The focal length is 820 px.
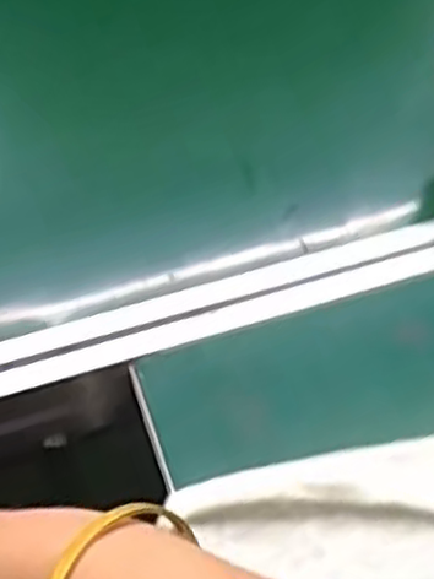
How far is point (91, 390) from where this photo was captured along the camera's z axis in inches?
19.81

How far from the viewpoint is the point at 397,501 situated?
1.416 ft

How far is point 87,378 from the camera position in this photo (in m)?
0.496

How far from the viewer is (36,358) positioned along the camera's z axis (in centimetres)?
50.6

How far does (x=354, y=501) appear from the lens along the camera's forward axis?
43.0cm

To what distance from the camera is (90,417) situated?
518mm

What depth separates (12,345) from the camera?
0.515 metres

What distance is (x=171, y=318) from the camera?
529mm

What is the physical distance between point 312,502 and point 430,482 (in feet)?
0.205

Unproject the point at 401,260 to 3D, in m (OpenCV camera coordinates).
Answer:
(0.124, -0.020, 0.555)

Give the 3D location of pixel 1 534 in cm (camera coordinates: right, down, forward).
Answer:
(-7.0, 7.8, 28.2)

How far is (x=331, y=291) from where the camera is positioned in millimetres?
538

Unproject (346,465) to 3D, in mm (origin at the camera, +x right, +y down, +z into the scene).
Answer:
(67, 90, 444)
